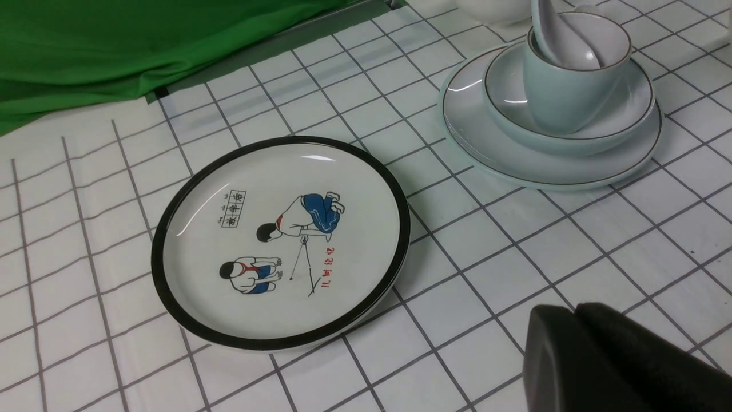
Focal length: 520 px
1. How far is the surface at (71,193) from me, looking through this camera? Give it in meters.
0.441 m
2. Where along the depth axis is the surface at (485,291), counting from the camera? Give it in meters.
0.357 m
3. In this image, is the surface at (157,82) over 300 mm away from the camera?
yes
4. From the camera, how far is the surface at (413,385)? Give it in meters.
0.322 m
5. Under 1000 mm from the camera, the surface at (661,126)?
yes
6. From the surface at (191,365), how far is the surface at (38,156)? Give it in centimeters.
27.2 cm
